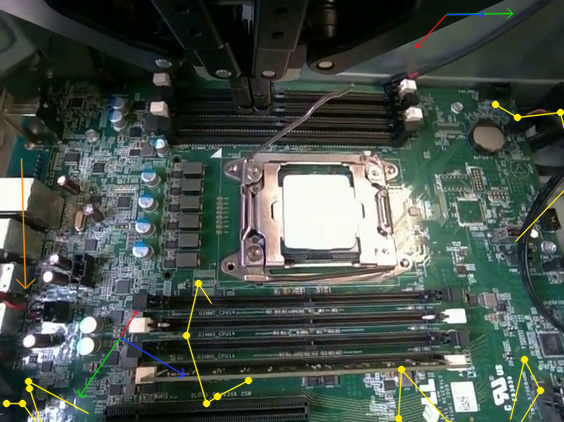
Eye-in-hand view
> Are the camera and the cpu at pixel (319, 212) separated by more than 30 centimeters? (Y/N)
N.
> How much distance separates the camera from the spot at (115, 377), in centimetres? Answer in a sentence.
I'd say 16.2 centimeters.
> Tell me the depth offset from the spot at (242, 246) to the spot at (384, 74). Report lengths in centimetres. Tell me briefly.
Roughly 4.1 centimeters farther from the camera.
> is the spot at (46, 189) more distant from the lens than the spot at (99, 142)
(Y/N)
N.
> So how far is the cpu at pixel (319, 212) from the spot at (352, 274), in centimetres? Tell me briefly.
About 4.0 centimeters apart.
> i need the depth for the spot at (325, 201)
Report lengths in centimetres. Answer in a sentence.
Its depth is about 19.2 centimeters.
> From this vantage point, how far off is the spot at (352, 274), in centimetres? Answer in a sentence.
I'd estimate 16.7 centimeters.
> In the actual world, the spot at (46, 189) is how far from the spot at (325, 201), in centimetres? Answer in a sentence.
The distance is about 14.4 centimeters.
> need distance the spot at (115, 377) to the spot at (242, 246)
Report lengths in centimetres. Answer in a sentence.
They're about 8.6 centimeters apart.
